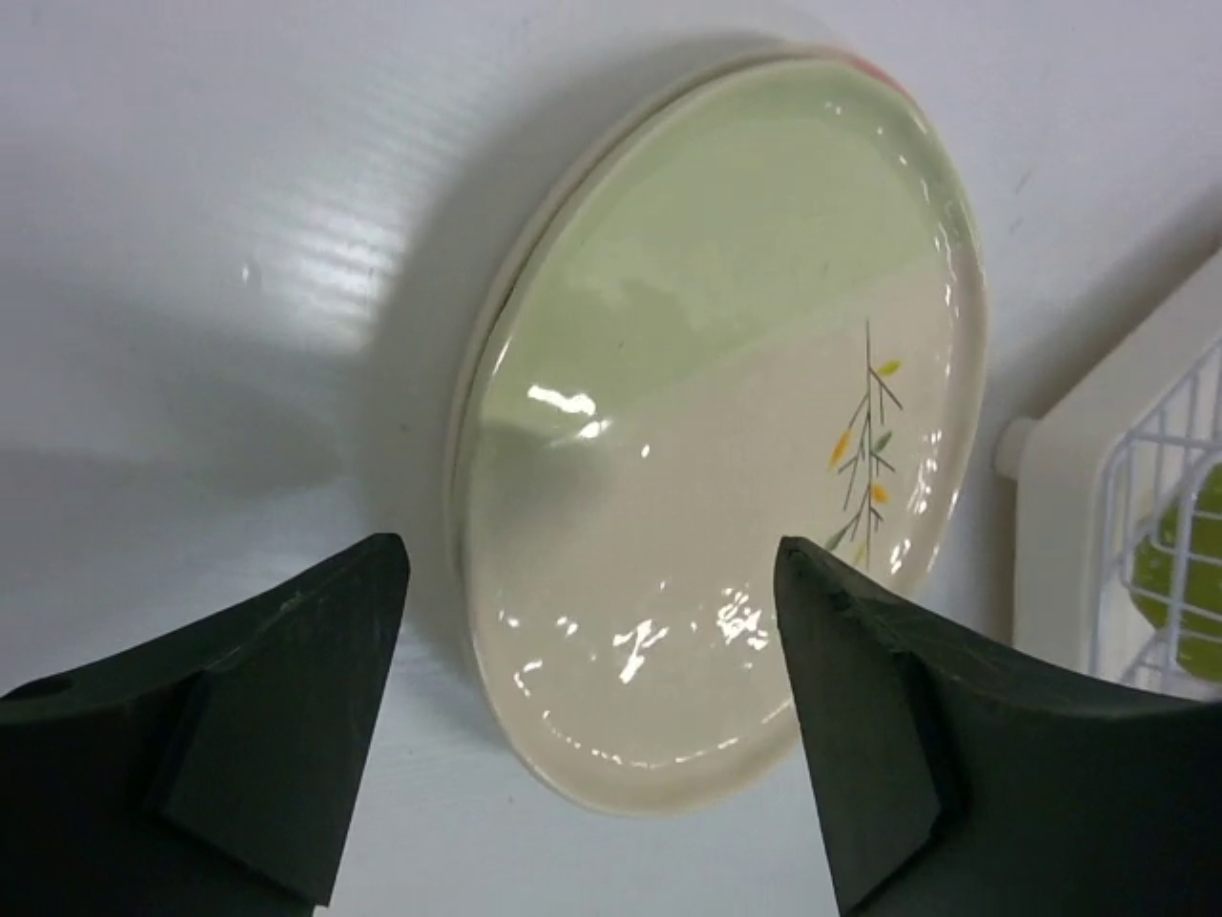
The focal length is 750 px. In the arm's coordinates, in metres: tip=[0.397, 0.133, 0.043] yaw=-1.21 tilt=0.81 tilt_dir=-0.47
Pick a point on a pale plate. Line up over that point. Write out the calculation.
Pale plate: at (732, 362)
Going straight down, the gripper lands at: (525, 512)
Gap right in the picture ≈ 0.062 m
Gap up in the picture ≈ 0.026 m
Picture right, in the arm's axes = (cos(yaw), sin(yaw)) = (cos(-1.21), sin(-1.21)) = (0.353, -0.936)
Picture up, in the arm's axes = (-sin(yaw), cos(yaw)) = (0.936, 0.353)
Move = gap right * picture right + gap up * picture up = 0.062 * (0.353, -0.936) + 0.026 * (0.936, 0.353) = (0.046, -0.049) m
New position = tip + move = (0.397, 0.133) + (0.046, -0.049) = (0.443, 0.084) m
Distance to move = sqrt(0.046^2 + (-0.049)^2) = 0.067 m
Already lined up (within 0.02 m)? 0.067 >= 0.02, so no
